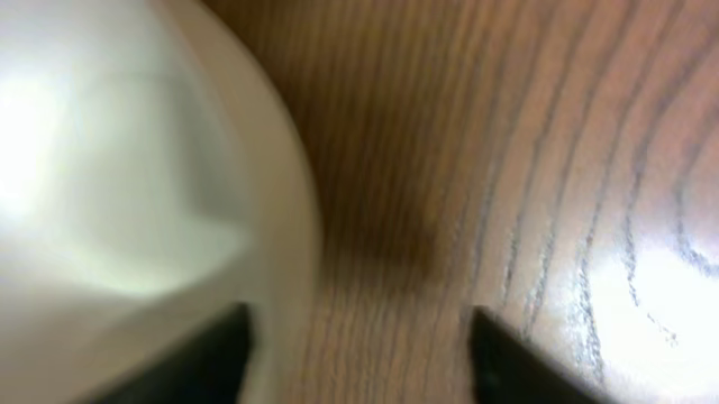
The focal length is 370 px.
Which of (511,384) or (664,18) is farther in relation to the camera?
(664,18)

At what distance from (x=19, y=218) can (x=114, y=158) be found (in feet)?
0.19

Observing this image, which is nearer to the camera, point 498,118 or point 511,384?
point 511,384

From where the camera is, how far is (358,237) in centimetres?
11.8

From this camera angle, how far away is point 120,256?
5.28 inches

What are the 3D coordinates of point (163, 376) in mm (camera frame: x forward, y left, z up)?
(63, 34, -31)

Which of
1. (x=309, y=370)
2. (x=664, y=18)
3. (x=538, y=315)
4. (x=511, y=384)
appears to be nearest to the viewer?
(x=511, y=384)

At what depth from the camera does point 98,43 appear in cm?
11.6

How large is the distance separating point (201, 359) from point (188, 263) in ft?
0.21

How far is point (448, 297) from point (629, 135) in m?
0.07

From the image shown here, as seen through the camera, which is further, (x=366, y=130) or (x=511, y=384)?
(x=366, y=130)

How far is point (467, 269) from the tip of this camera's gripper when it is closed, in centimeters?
4.1

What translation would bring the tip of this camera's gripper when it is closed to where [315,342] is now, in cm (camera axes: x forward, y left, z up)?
(3.7, 1.5, -1.7)

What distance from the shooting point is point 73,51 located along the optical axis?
119mm

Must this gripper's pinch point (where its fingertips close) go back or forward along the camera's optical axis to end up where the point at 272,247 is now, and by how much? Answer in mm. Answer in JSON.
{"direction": "forward", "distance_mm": 24}

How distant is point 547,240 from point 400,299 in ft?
0.16

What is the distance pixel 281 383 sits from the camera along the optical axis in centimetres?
14.0

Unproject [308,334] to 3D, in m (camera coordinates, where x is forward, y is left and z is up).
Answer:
(0.132, 0.017, -0.049)

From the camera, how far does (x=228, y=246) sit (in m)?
0.12

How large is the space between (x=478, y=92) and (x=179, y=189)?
0.10m

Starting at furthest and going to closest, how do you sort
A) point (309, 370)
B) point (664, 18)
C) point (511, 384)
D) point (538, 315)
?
point (309, 370) > point (538, 315) > point (664, 18) > point (511, 384)

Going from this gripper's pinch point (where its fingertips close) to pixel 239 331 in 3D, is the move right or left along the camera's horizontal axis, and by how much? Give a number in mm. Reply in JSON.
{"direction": "left", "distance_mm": 28}

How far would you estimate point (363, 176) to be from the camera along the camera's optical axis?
0.372 feet

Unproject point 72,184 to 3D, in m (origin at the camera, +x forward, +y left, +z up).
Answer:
(0.132, 0.104, 0.006)

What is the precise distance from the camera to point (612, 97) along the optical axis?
0.302 feet

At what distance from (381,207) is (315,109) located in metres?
0.04

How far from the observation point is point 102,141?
125mm
